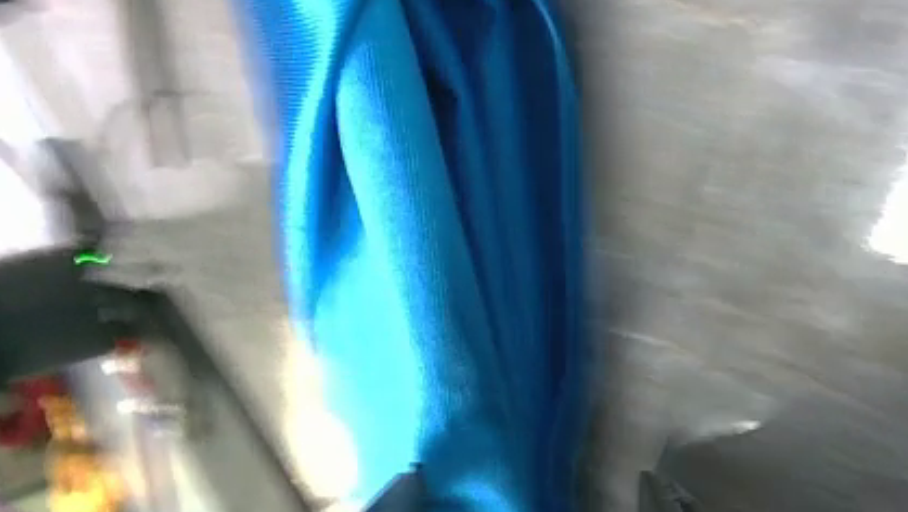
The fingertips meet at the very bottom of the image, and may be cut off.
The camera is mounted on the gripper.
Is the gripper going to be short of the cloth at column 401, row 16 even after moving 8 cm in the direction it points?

no

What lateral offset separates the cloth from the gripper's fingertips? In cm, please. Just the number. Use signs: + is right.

-1.9

